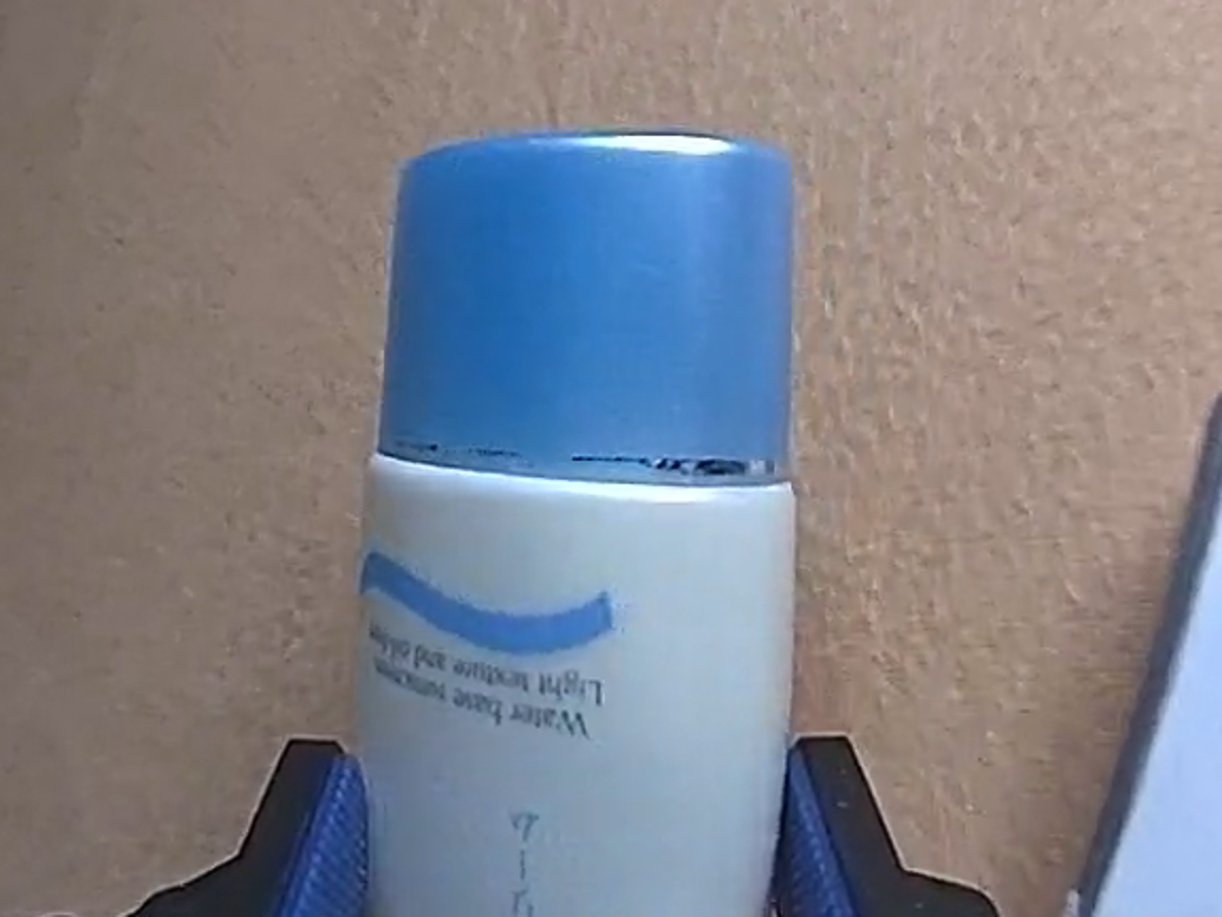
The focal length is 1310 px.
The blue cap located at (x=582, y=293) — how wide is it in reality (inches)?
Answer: 1.2 inches
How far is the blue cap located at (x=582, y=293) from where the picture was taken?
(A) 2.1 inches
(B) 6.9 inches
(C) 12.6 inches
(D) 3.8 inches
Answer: D
